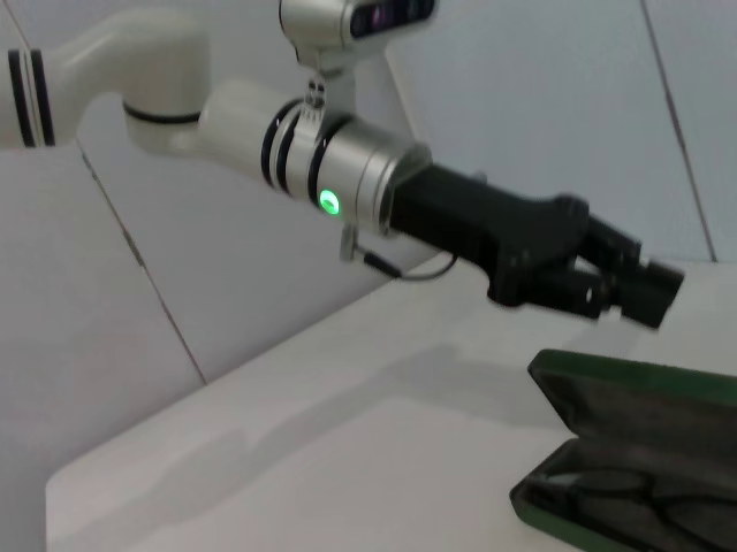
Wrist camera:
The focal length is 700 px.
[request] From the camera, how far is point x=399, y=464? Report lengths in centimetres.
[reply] 53.7 centimetres.
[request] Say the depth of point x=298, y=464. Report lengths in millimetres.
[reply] 592 millimetres.
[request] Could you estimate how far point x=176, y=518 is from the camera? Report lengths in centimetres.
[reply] 58.8 centimetres.
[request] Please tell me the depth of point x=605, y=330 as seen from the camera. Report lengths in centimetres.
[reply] 60.5 centimetres.
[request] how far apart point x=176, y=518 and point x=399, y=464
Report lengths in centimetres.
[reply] 20.0 centimetres.
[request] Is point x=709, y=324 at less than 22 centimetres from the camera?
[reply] No.
